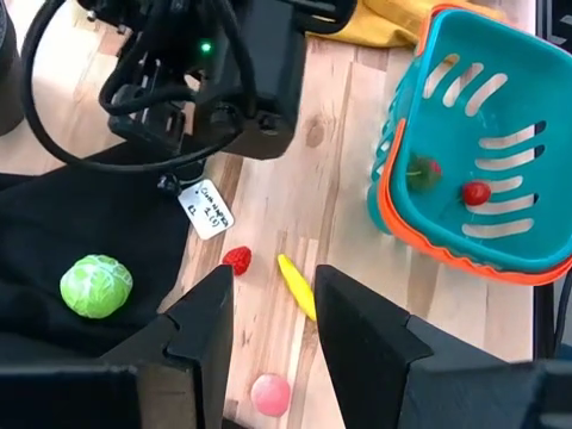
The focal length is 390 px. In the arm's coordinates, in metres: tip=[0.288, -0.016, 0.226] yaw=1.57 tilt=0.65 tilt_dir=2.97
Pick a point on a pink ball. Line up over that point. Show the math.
Pink ball: pixel (271, 391)
Where the gripper would land: (222, 317)
Offset right in the picture ≈ 0.039 m
Offset up in the picture ≈ -0.060 m
Picture right, in the arm's axes = (cos(yaw), sin(yaw)) = (cos(1.57), sin(1.57)) = (0.001, 1.000)
Picture up, in the arm's axes = (-sin(yaw), cos(yaw)) = (-1.000, 0.001)
Move = offset right × picture right + offset up × picture up = 0.039 × (0.001, 1.000) + (-0.060) × (-1.000, 0.001) = (0.060, 0.039) m
New position = tip + move = (0.288, -0.016) + (0.060, 0.039) = (0.348, 0.023) m
Distance to move = √(0.060² + 0.039²) = 0.072 m
Lined up before moving (within 0.02 m)? 0.072 ≥ 0.02, so no
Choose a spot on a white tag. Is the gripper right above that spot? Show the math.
White tag: pixel (201, 201)
Where the gripper would land: (222, 317)
Offset right in the picture ≈ -0.022 m
Offset up in the picture ≈ 0.104 m
Picture right, in the arm's axes = (cos(yaw), sin(yaw)) = (cos(1.57), sin(1.57)) = (0.001, 1.000)
Picture up, in the arm's axes = (-sin(yaw), cos(yaw)) = (-1.000, 0.001)
Move = offset right × picture right + offset up × picture up = -0.022 × (0.001, 1.000) + 0.104 × (-1.000, 0.001) = (-0.104, -0.022) m
New position = tip + move = (0.288, -0.016) + (-0.104, -0.022) = (0.184, -0.038) m
Distance to move = √((-0.104)² + (-0.022)²) = 0.106 m
Lined up (within 0.02 m)? 0.106 ≥ 0.02, so no
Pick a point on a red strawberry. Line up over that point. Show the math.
Red strawberry: pixel (236, 255)
Where the gripper would land: (222, 317)
Offset right in the picture ≈ 0.010 m
Offset up in the picture ≈ 0.052 m
Picture right, in the arm's axes = (cos(yaw), sin(yaw)) = (cos(1.57), sin(1.57)) = (0.001, 1.000)
Picture up, in the arm's axes = (-sin(yaw), cos(yaw)) = (-1.000, 0.001)
Move = offset right × picture right + offset up × picture up = 0.010 × (0.001, 1.000) + 0.052 × (-1.000, 0.001) = (-0.052, 0.010) m
New position = tip + move = (0.288, -0.016) + (-0.052, 0.010) = (0.236, -0.006) m
Distance to move = √((-0.052)² + 0.010²) = 0.053 m
Lined up before moving (within 0.02 m)? 0.053 ≥ 0.02, so no
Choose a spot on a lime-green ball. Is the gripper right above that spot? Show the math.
Lime-green ball: pixel (95, 281)
Where the gripper would land: (222, 317)
Offset right in the picture ≈ -0.100 m
Offset up in the picture ≈ 0.024 m
Picture right, in the arm's axes = (cos(yaw), sin(yaw)) = (cos(1.57), sin(1.57)) = (0.001, 1.000)
Picture up, in the arm's axes = (-sin(yaw), cos(yaw)) = (-1.000, 0.001)
Move = offset right × picture right + offset up × picture up = -0.100 × (0.001, 1.000) + 0.024 × (-1.000, 0.001) = (-0.024, -0.100) m
New position = tip + move = (0.288, -0.016) + (-0.024, -0.100) = (0.264, -0.116) m
Distance to move = √((-0.024)² + (-0.100)²) = 0.103 m
Lined up (within 0.02 m)? 0.103 ≥ 0.02, so no
